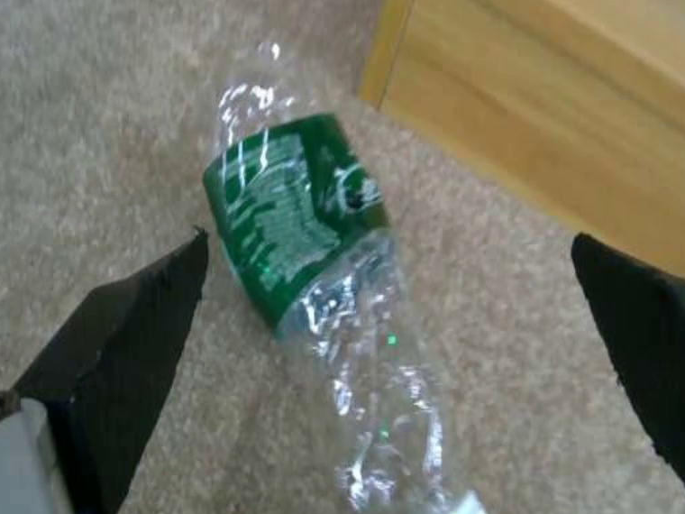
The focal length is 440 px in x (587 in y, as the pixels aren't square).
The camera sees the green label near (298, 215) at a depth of 159 mm.
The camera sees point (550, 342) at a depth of 222 mm.
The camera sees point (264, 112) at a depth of 164 mm.
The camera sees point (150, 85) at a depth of 235 mm.
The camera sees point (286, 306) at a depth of 148 mm.
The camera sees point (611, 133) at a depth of 232 mm.
